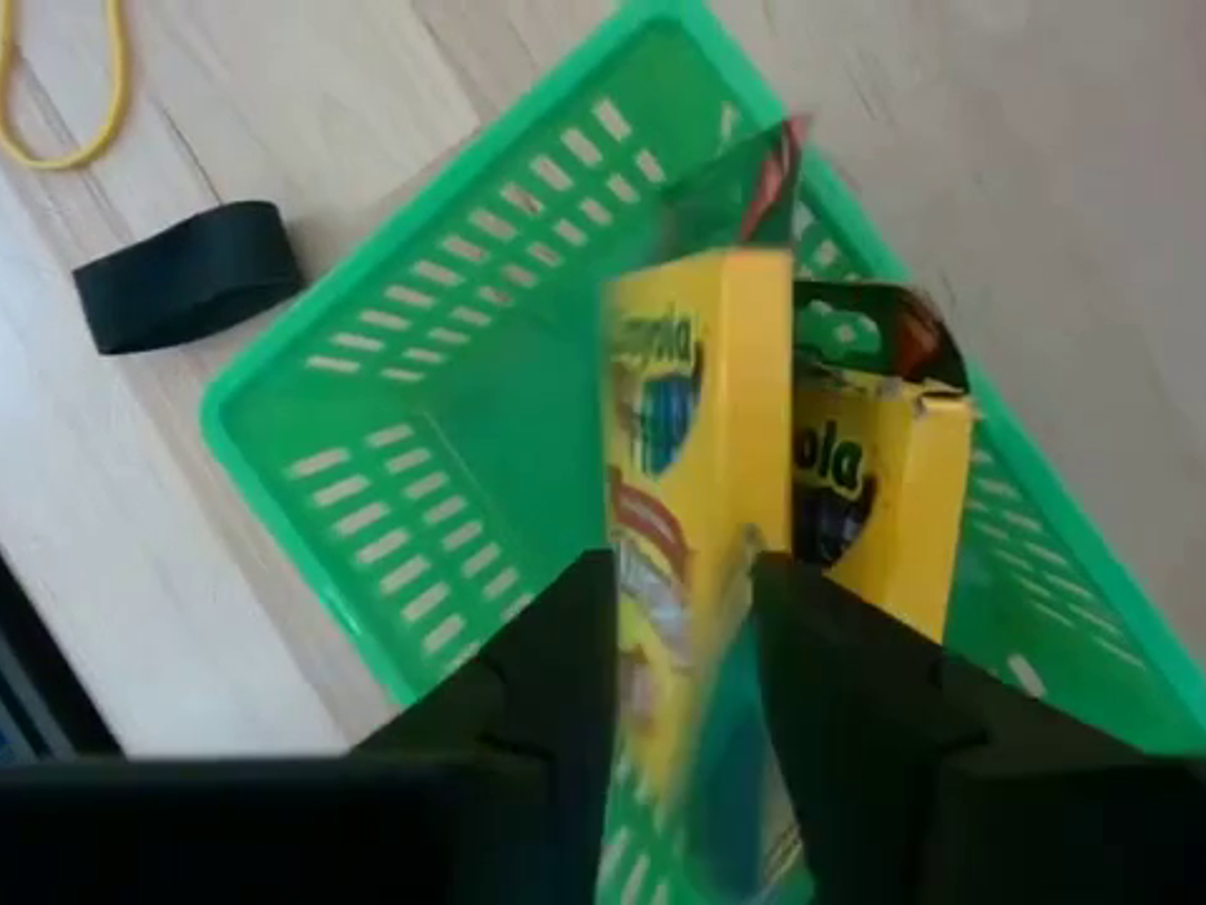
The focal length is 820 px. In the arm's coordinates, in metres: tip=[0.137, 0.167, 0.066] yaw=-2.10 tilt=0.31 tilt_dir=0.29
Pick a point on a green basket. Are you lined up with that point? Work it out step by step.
Green basket: at (445, 328)
Where the gripper would land: (696, 588)
Offset right in the image ≈ -0.062 m
Offset up in the image ≈ 0.034 m
Image right, in the arm's axes = (cos(yaw), sin(yaw)) = (cos(-2.10), sin(-2.10)) = (-0.505, -0.863)
Image up, in the arm's axes = (-sin(yaw), cos(yaw)) = (0.863, -0.505)
Move = offset right × image right + offset up × image up = -0.062 × (-0.505, -0.863) + 0.034 × (0.863, -0.505) = (0.061, 0.036) m
Target = tip + move = (0.137, 0.167) + (0.061, 0.036) = (0.198, 0.203) m
Distance to move = √(0.061² + 0.036²) = 0.071 m
Lined up (within 0.02 m)? 0.071 ≥ 0.02, so no
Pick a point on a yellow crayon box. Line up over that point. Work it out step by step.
Yellow crayon box: at (682, 431)
Where the gripper would land: (696, 588)
Offset right in the image ≈ -0.003 m
Offset up in the image ≈ 0.020 m
Image right, in the arm's axes = (cos(yaw), sin(yaw)) = (cos(-2.10), sin(-2.10)) = (-0.505, -0.863)
Image up, in the arm's axes = (-sin(yaw), cos(yaw)) = (0.863, -0.505)
Move = offset right × image right + offset up × image up = -0.003 × (-0.505, -0.863) + 0.020 × (0.863, -0.505) = (0.019, -0.008) m
Target = tip + move = (0.137, 0.167) + (0.019, -0.008) = (0.156, 0.159) m
Distance to move = √(0.019² + (-0.008)²) = 0.021 m
Lined up to begin with (within 0.02 m)? 0.021 ≥ 0.02, so no
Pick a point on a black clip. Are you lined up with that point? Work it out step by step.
Black clip: at (189, 272)
Where the gripper would land: (696, 588)
Offset right in the image ≈ -0.126 m
Offset up in the image ≈ 0.047 m
Image right, in the arm's axes = (cos(yaw), sin(yaw)) = (cos(-2.10), sin(-2.10)) = (-0.505, -0.863)
Image up, in the arm's axes = (-sin(yaw), cos(yaw)) = (0.863, -0.505)
Move = offset right × image right + offset up × image up = -0.126 × (-0.505, -0.863) + 0.047 × (0.863, -0.505) = (0.104, 0.085) m
Target = tip + move = (0.137, 0.167) + (0.104, 0.085) = (0.241, 0.252) m
Distance to move = √(0.104² + 0.085²) = 0.134 m
Lined up (within 0.02 m)? 0.134 ≥ 0.02, so no
